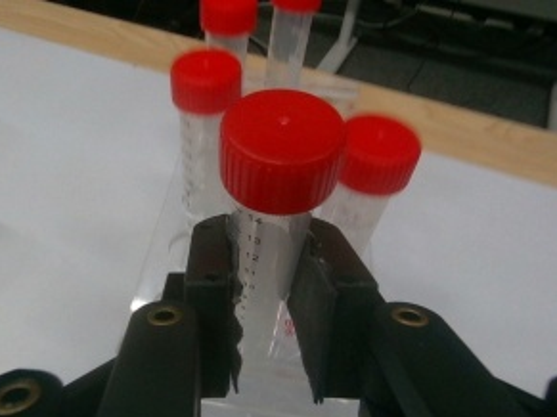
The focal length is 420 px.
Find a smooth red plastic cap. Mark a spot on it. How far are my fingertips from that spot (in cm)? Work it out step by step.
Where the fingertips would meet: at (254, 253), depth ≈ 11.2 cm
Smooth red plastic cap: at (383, 148), depth ≈ 9.8 cm
Ahead = object depth − fingertip depth = 9.8 − 11.2 = -1.4 cm
Right of the fingertips ≈ 3.0 cm
Down from the fingertips ≈ -2.6 cm
Straight-line distance = √(ahead² + right² + down²) = √((-1.4)² + 3.0² + (-2.6)²) = 4.2 cm
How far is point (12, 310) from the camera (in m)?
0.210
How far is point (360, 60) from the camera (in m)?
1.533
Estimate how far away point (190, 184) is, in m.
0.142
